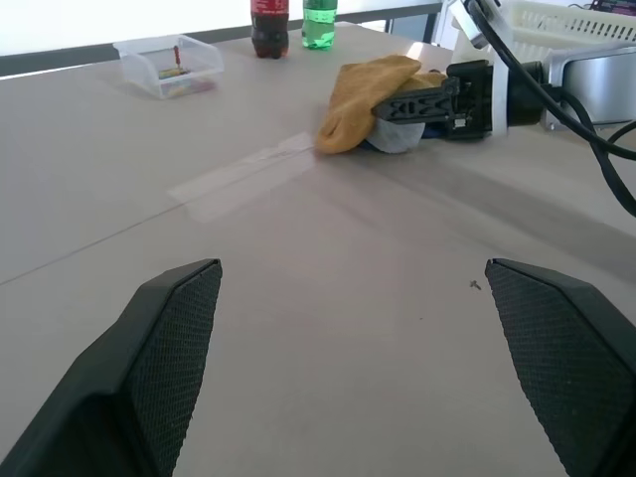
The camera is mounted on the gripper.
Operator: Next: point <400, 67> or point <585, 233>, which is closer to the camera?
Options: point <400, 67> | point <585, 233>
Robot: point <585, 233>
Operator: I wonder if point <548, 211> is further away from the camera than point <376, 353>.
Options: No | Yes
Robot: Yes
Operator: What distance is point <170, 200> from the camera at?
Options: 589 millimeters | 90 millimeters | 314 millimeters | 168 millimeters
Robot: 314 millimeters
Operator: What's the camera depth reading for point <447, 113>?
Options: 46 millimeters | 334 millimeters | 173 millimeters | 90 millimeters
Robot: 334 millimeters
